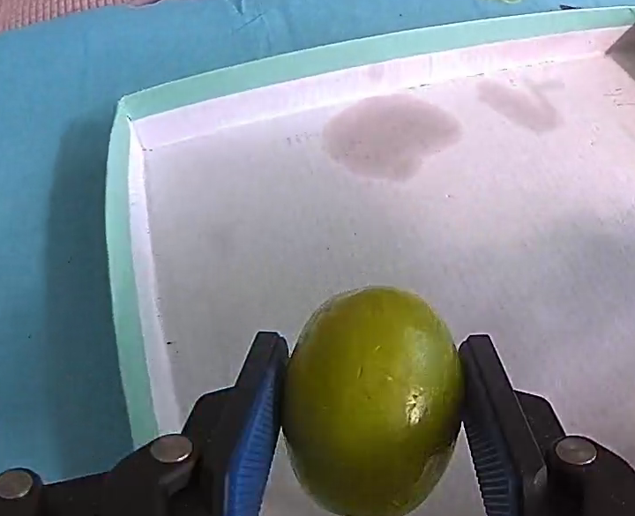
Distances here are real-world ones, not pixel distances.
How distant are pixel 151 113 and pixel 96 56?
0.09 metres

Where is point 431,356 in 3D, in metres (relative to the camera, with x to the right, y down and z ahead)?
(0.022, 0.019, 0.103)

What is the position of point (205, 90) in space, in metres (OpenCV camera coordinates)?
(-0.047, -0.068, 0.213)

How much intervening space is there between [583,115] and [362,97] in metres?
0.11

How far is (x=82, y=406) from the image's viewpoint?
0.17m

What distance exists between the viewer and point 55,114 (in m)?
0.25

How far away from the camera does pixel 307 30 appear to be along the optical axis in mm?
268

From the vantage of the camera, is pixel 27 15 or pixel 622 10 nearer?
pixel 622 10

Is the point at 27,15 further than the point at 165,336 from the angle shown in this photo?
Yes

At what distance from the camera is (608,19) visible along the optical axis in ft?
0.77

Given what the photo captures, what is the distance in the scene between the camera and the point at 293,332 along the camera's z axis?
17.9 cm

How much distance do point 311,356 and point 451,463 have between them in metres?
0.08

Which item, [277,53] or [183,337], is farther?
[277,53]

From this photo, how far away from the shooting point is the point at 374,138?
22.5 cm

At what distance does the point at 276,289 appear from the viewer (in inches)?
7.41

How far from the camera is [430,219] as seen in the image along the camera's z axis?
0.20 m

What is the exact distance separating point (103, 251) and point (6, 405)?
2.84 inches

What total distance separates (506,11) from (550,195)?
5.41 inches

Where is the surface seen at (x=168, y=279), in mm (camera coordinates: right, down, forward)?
(-55, 8, 193)

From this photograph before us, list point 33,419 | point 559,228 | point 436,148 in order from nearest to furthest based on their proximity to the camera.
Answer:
point 33,419 < point 559,228 < point 436,148

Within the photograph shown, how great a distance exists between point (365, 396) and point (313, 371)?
12 mm

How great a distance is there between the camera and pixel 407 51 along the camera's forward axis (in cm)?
22.6

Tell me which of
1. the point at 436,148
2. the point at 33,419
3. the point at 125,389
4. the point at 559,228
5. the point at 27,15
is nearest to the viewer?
the point at 125,389
